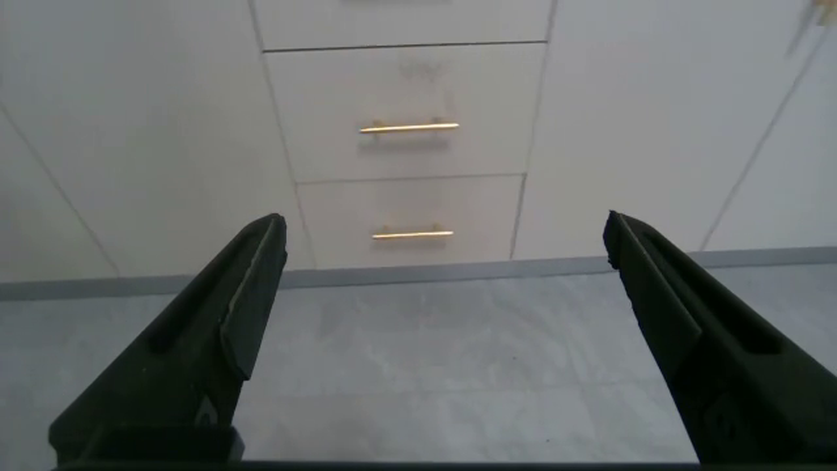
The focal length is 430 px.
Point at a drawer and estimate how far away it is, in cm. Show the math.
Pixel: (466, 207)
Edge pixels: (307, 226), (514, 218)
Span in pixels = √((514 - 307)² + (226 - 218)²) = 207 px
Physical span ≈ 38.5 cm
Depth = focal length × physical span / span in pixels = 430 × 38.5 / 207 = 80.0 cm
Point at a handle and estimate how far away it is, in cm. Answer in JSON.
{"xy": [432, 234], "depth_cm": 78.6}
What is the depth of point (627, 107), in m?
0.658
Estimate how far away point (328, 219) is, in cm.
78.3
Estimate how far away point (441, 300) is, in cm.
93.0
